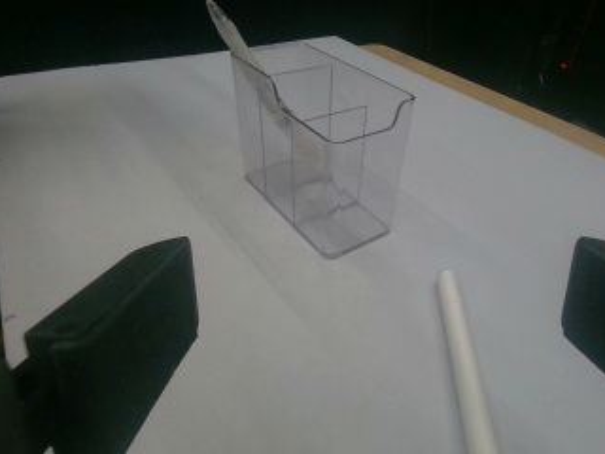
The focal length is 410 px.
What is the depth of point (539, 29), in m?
1.816
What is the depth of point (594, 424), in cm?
19.7
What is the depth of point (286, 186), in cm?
28.3
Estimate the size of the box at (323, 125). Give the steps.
True size ≈ 14.5 cm
Endpoints: (323, 53), (323, 256)
Size in pixels = 256 - 53 = 203 px
